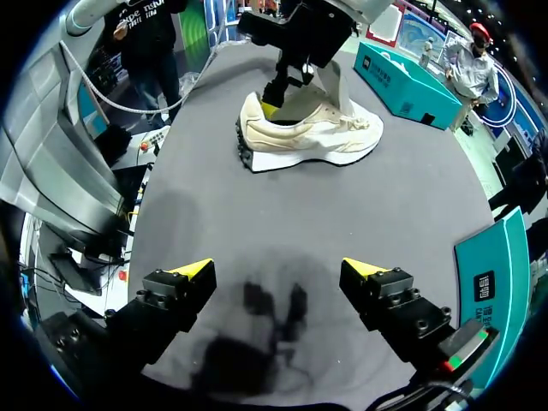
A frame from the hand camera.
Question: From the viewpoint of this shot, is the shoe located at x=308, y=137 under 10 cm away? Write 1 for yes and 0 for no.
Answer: 0

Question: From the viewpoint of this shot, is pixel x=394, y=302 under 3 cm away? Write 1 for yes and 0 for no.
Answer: 0

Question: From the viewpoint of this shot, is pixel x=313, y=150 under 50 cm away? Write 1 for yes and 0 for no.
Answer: 1

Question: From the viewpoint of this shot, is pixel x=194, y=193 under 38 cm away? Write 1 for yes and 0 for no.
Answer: 1

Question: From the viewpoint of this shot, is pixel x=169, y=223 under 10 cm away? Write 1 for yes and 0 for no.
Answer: 0

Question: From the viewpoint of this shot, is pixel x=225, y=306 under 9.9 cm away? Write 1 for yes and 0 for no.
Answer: 0

